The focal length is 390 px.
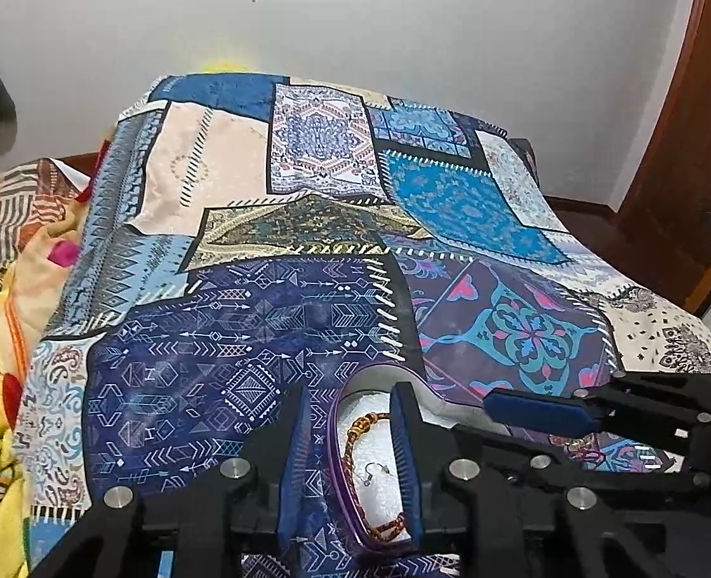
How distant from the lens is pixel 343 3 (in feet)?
3.542

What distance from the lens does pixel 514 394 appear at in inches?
6.50

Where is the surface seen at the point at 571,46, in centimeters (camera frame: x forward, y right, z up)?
(128.6, 95.7, 107.8)

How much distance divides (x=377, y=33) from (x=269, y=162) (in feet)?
3.253

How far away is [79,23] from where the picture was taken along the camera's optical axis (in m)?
0.848

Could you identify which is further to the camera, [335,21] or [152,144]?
[335,21]

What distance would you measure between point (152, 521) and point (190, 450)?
0.130 m

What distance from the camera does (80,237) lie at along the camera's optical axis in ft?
1.391

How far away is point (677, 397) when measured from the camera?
0.124 meters

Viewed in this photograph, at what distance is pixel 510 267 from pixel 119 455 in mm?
359

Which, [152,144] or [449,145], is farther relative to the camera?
[449,145]

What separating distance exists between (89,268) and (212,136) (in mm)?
306

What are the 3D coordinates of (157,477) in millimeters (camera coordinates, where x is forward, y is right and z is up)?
(169, -104, -98)

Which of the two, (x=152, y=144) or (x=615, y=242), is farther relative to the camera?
(x=615, y=242)

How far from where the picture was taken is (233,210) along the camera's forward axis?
1.410 ft

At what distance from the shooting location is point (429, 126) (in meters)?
0.693

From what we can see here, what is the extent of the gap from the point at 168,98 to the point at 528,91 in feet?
4.922

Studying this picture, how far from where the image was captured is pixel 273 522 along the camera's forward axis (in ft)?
0.216

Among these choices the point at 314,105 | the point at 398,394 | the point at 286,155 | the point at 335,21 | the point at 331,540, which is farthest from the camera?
the point at 335,21

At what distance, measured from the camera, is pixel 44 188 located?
0.636 m

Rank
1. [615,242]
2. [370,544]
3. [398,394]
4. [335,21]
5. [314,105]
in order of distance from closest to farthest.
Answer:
[398,394] → [370,544] → [314,105] → [335,21] → [615,242]

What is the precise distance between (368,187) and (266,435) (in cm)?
49.7

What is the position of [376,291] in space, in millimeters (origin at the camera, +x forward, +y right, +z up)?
(273, 15, -1)
